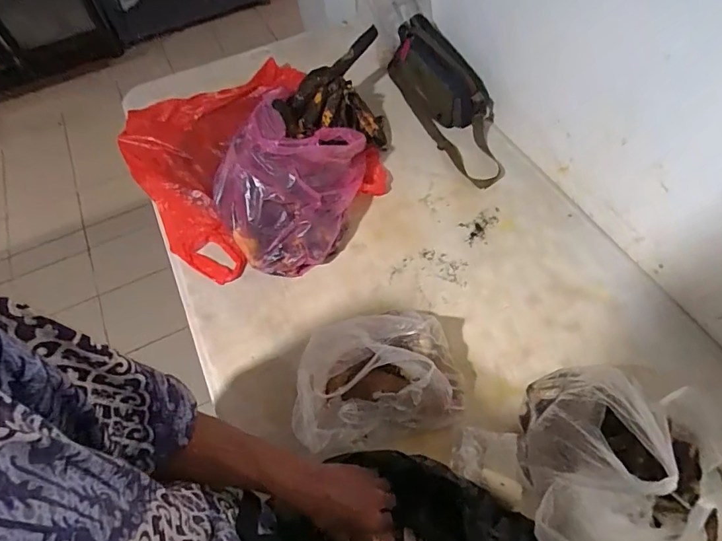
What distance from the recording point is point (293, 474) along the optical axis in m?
0.51

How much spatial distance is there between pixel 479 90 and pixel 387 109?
0.21 meters

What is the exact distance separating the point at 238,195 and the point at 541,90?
2.102ft

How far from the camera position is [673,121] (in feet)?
2.08

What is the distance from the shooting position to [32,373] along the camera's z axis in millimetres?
291

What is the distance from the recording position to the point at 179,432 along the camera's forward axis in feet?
1.42

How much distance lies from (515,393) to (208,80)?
3.192ft

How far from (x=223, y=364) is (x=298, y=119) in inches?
18.57

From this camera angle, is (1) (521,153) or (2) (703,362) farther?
(1) (521,153)

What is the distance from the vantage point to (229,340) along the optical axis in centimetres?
77.8

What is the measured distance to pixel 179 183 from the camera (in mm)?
886

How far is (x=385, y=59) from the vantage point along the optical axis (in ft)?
3.50

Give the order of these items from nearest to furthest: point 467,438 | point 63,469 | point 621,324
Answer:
1. point 63,469
2. point 467,438
3. point 621,324

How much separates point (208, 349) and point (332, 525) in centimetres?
35.3

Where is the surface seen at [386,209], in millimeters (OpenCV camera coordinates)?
(51, -121, 913)

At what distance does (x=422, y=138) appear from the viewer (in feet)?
3.25

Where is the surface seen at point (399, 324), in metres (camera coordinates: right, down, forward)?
(0.055, 0.077, 0.656)

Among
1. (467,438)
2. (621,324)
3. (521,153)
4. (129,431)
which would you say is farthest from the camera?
(521,153)

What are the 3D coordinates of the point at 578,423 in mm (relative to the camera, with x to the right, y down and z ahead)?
(237, 167, 497)

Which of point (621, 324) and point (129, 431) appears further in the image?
point (621, 324)

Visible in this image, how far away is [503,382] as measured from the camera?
72.0cm

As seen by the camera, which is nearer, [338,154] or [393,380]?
[393,380]

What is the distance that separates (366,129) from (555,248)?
17.98 inches
